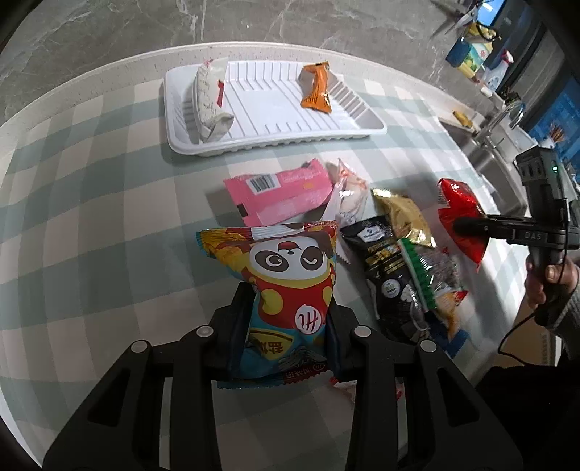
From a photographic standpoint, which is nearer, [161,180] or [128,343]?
[128,343]

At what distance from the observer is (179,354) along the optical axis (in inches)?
2.46

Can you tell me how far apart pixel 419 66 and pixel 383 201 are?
48.6 centimetres

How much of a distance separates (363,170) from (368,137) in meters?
0.078

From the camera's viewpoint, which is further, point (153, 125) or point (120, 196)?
point (153, 125)

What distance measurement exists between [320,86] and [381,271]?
0.886 ft

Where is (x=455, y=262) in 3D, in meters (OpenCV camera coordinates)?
(0.231, 0.038, 0.235)

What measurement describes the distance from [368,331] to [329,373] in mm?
105

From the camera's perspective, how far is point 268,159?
0.226 metres

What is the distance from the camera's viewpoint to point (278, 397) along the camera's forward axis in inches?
5.35

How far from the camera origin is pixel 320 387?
145 millimetres

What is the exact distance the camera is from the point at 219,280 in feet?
0.541

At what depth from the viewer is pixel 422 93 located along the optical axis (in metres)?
0.459

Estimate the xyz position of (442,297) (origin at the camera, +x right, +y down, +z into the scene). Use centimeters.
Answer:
(13.9, 5.6, 15.5)

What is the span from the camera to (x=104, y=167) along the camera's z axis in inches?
6.98

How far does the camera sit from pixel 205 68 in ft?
0.711

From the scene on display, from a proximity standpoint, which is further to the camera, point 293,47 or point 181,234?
point 293,47

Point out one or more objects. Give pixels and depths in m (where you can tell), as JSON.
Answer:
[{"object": "green-and-white checked cloth", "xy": [109, 225], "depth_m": 0.157}, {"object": "panda-printed snack bag", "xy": [290, 290], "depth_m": 0.087}, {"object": "white ribbed plastic tray", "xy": [363, 125]}]
